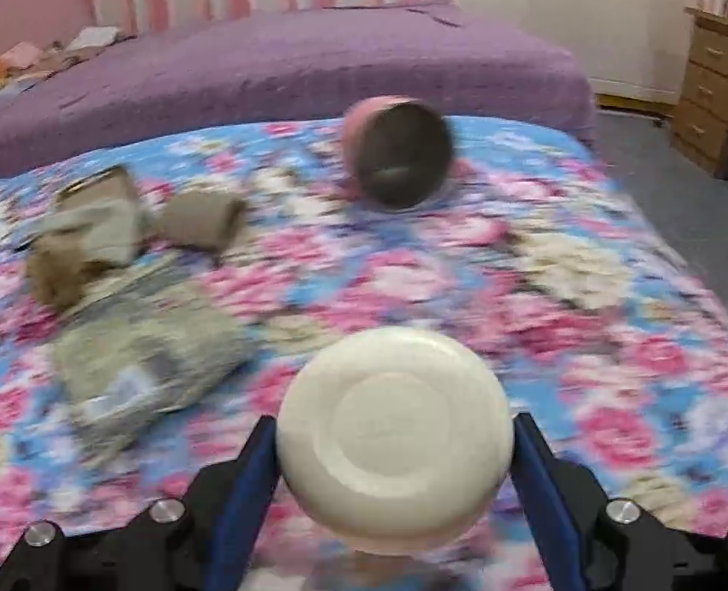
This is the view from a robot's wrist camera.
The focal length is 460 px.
pixel (230, 256) behind the floral bed @ (579, 348) (depth):
77 millimeters
pixel (139, 306) behind pixel (681, 434) (depth):
76 millimeters
pixel (142, 17) behind pixel (684, 227) (depth):
1054 millimeters
distance from camera to pixel (705, 249):
1157 millimeters
range the floral bed @ (579, 348) to pixel (139, 306):
231 millimeters
range to pixel (103, 303):
242 millimeters
point-to-point distance pixel (681, 434)–pixel (142, 17):
3229 millimeters
